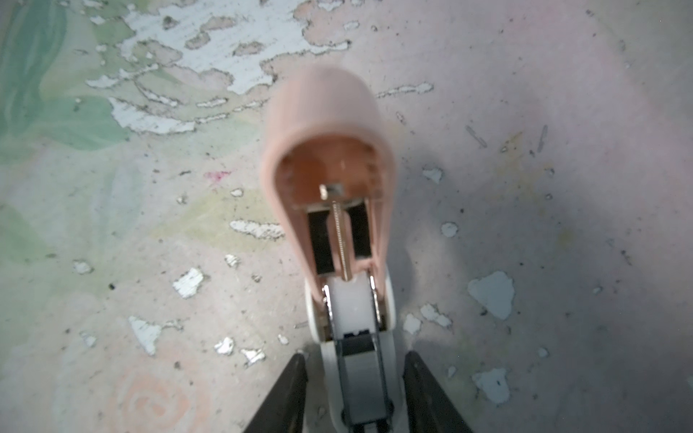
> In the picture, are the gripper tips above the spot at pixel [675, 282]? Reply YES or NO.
NO.
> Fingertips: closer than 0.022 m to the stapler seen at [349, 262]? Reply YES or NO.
NO.
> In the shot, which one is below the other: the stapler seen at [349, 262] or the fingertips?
The fingertips.
